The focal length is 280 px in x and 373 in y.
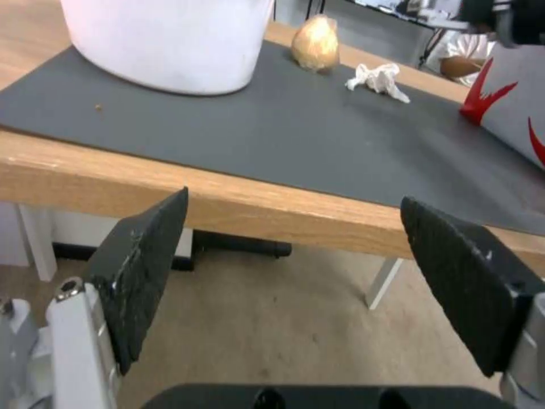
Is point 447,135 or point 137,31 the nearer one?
point 137,31

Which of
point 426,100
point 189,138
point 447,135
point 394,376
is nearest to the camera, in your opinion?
point 189,138

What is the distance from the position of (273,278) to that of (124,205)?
3.829 feet

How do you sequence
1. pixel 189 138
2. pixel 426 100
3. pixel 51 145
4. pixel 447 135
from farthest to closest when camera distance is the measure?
pixel 426 100
pixel 447 135
pixel 189 138
pixel 51 145

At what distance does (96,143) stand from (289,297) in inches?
44.83

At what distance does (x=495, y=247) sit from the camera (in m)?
0.09

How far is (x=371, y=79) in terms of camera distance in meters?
0.46

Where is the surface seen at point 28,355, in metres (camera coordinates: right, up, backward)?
(-0.062, -0.028, -0.070)

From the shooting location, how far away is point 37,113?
0.19m

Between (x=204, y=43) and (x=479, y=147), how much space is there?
1.283 feet

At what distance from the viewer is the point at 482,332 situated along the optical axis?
0.264 feet

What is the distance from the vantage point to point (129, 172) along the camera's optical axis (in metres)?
0.17

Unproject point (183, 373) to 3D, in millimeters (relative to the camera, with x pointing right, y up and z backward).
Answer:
(-303, -423, -938)

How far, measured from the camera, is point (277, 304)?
121.3cm

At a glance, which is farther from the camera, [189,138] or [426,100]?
[426,100]

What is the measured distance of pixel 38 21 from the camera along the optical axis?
0.945 ft

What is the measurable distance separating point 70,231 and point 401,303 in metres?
1.50

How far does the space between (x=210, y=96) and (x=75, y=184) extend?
14.5cm

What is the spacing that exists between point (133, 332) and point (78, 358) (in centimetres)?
2.3

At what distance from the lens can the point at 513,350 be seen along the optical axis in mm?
74

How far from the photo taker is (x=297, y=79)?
39.4 centimetres

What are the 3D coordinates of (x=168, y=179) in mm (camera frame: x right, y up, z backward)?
(-67, 14, -180)

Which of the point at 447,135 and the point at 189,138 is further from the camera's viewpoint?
the point at 447,135
